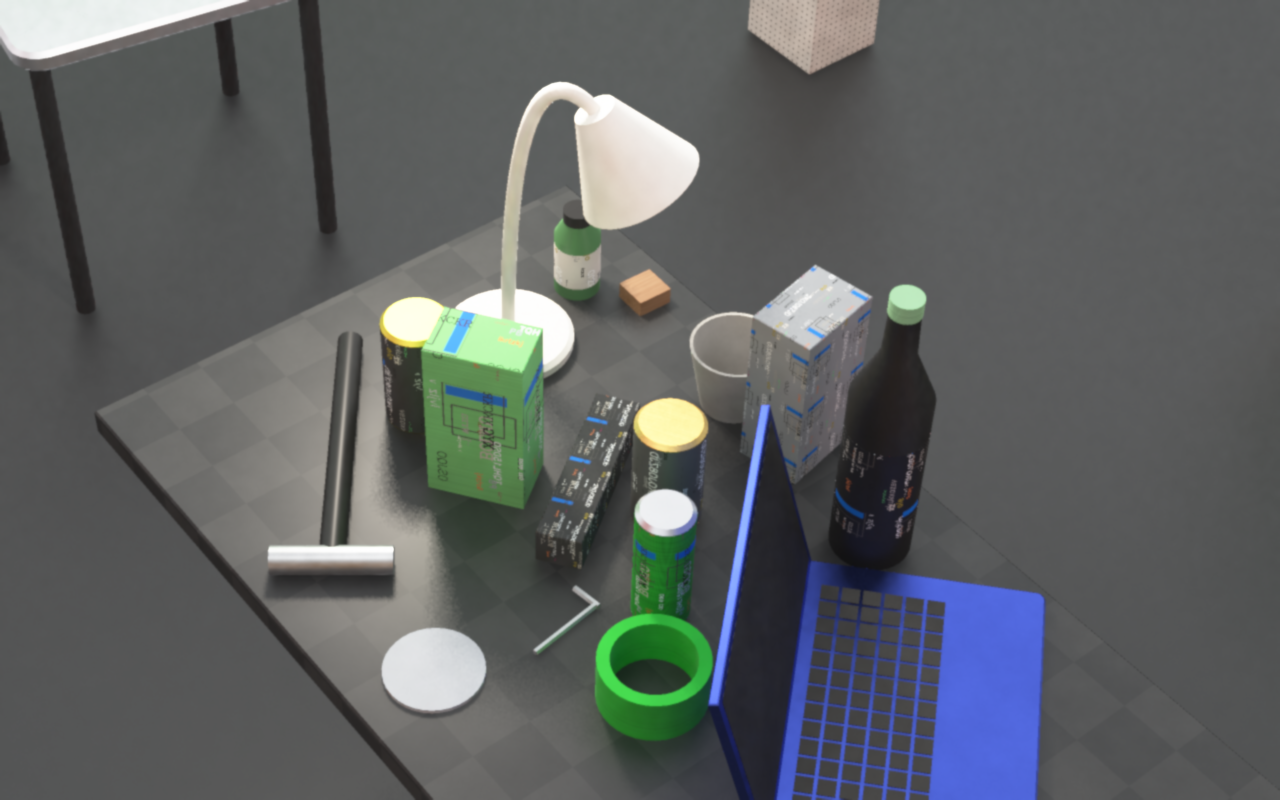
(1) Which is nearest the camera out of the bottle at (576, 254) and the can at (663, 554)? Return JSON.
Solution: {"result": "can"}
(2) Say the depth of the block at (644, 292). [feet] No need to be exact. Return JSON.
Solution: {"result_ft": 7}
(3) Depth reading at the point at (728, 330), in feet? No need to be exact. Return JSON.
Solution: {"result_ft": 7}
